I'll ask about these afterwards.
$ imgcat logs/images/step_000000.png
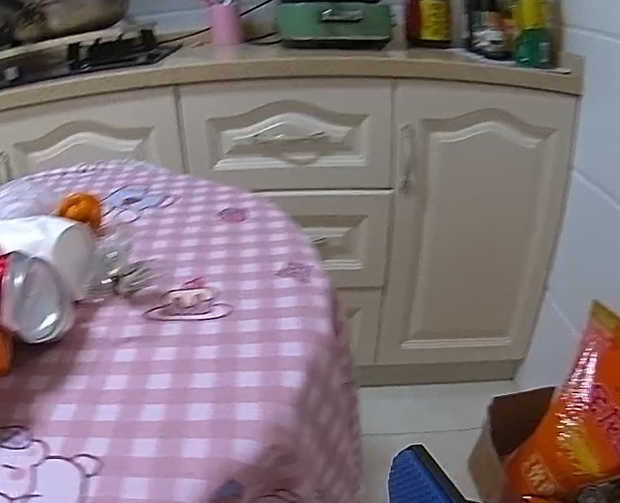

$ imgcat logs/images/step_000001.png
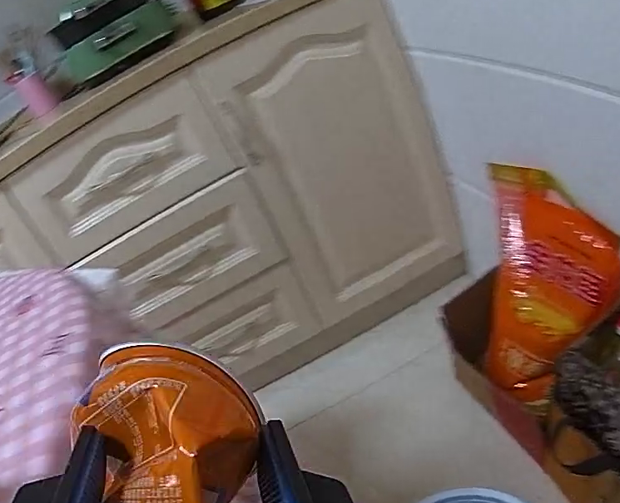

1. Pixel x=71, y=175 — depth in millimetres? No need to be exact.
868
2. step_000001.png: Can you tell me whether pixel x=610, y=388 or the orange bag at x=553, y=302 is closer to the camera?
pixel x=610, y=388
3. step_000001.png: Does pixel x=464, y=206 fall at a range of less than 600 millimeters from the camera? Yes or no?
No.
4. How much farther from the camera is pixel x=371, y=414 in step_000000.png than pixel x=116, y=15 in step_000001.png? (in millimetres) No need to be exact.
320
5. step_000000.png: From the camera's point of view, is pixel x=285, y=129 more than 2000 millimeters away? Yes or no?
No.
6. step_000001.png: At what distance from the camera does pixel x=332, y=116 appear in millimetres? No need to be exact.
1001
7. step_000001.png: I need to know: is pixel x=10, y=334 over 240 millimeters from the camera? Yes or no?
Yes.
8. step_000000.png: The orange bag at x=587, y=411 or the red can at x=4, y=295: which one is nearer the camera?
red can
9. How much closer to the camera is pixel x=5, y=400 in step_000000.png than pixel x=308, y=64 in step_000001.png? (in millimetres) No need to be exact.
701
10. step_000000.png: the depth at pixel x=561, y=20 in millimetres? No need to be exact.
959
